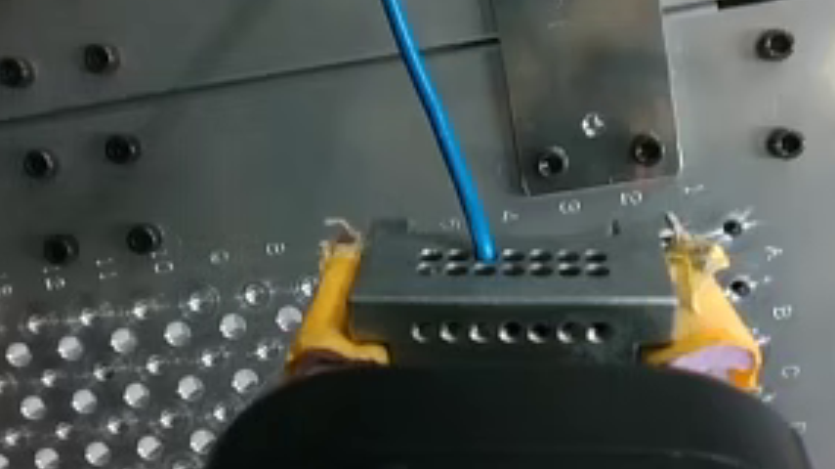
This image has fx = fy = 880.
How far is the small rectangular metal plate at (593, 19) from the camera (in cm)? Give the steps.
Real span: about 5.2 cm
Endpoints: (500, 33), (660, 10)
Span in pixels = sqrt((660 - 500)^2 + (33 - 10)^2) = 162 px
Depth = focal length * real span / span in pixels = 880 * 5.2 / 162 = 28.2 cm
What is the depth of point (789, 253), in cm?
30.0
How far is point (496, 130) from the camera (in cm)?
29.9
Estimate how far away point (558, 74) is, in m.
0.29
